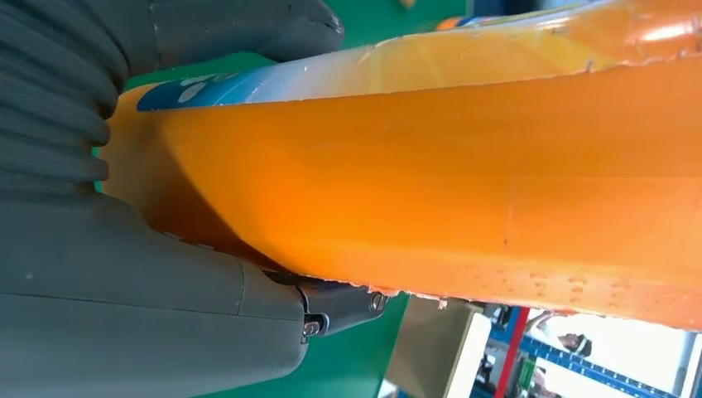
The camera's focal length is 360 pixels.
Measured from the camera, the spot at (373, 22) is 42.1cm away.
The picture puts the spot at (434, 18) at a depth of 53.1cm.
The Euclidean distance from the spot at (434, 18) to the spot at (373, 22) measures 16.0cm.
